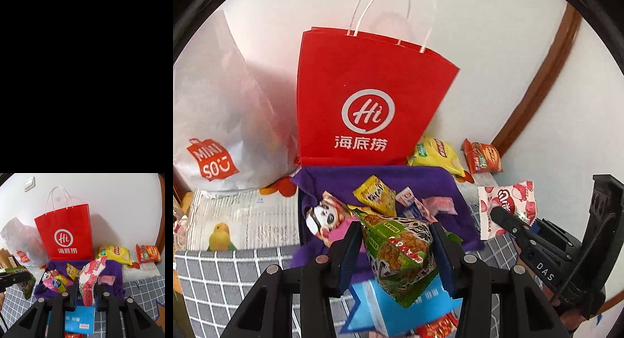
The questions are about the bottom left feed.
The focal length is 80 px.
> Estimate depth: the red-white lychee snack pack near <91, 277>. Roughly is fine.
9 centimetres
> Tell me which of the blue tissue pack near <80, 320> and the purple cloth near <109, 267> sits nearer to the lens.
the blue tissue pack
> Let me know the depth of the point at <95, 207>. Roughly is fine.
32 centimetres
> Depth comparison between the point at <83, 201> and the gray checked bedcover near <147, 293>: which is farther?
the point at <83, 201>
